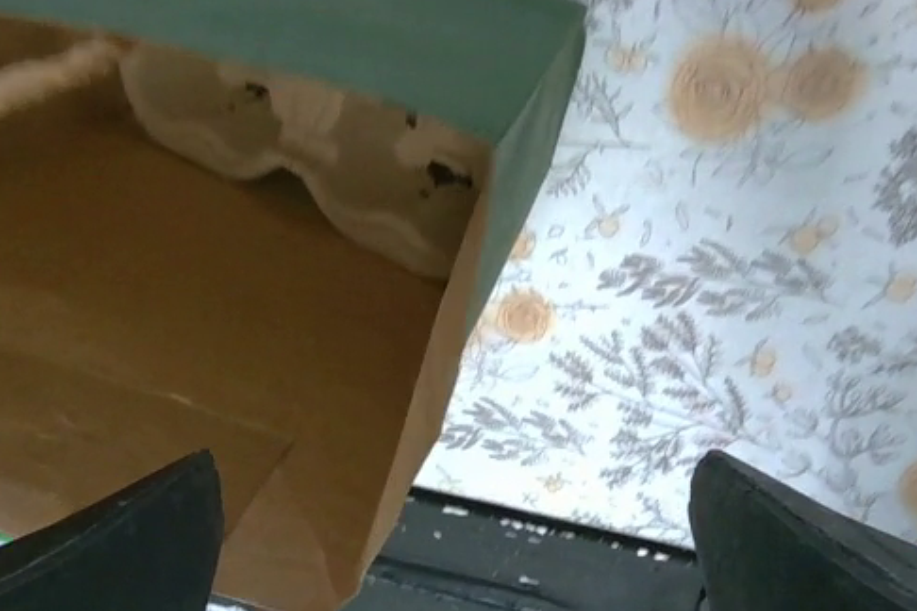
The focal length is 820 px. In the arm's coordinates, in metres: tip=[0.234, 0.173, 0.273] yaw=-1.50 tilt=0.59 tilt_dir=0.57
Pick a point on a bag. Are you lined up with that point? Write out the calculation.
Bag: pixel (53, 308)
Where the gripper would land: (633, 209)
Error right in the picture ≈ -0.157 m
Error up in the picture ≈ -0.003 m
Picture right, in the arm's axes = (cos(yaw), sin(yaw)) = (cos(-1.50), sin(-1.50)) = (0.071, -0.997)
Picture up, in the arm's axes = (-sin(yaw), cos(yaw)) = (0.997, 0.071)
Move = error right × picture right + error up × picture up = -0.157 × (0.071, -0.997) + (-0.003) × (0.997, 0.071) = (-0.014, 0.156) m
New position = tip + move = (0.234, 0.173) + (-0.014, 0.156) = (0.220, 0.329) m
Length of the move = √((-0.014)² + 0.156²) = 0.157 m
Lined up (within 0.02 m)? 0.157 ≥ 0.02, so no
